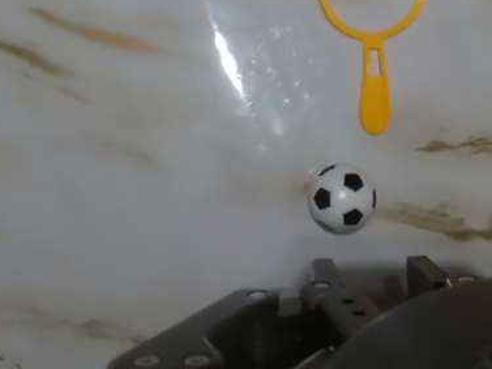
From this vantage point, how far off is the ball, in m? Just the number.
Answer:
0.294
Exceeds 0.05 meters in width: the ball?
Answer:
nope
